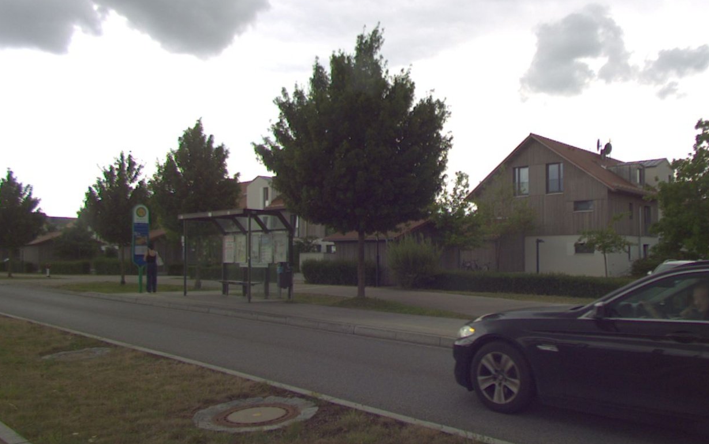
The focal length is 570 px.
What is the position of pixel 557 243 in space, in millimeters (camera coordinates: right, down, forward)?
(14312, 1419, 39375)

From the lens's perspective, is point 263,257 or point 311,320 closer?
point 311,320

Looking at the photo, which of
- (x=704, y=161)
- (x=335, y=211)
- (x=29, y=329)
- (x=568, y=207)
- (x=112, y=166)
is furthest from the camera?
(x=568, y=207)

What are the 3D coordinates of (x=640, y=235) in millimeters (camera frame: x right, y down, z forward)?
(20995, 937, 40375)

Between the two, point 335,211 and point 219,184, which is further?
point 219,184

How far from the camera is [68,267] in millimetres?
51714

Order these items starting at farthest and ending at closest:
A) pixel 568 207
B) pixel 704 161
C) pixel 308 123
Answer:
1. pixel 568 207
2. pixel 704 161
3. pixel 308 123

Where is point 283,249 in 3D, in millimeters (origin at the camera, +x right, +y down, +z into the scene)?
(-2077, 810, 17375)

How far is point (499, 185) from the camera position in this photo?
43065mm

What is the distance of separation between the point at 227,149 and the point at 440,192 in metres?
12.7

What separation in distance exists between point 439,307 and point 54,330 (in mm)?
8748

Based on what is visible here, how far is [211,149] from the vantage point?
77.0ft

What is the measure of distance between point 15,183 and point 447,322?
41898 mm

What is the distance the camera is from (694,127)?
16.2 m

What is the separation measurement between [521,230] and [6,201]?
121 feet

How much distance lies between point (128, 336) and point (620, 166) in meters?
39.7

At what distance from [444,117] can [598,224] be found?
26547 mm

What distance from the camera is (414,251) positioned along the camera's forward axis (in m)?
21.3

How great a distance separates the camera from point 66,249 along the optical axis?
6094 centimetres

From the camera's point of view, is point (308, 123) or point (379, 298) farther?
point (379, 298)

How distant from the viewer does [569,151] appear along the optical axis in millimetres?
41862

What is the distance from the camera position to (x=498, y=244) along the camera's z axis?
38.6 metres

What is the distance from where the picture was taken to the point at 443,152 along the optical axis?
1461cm
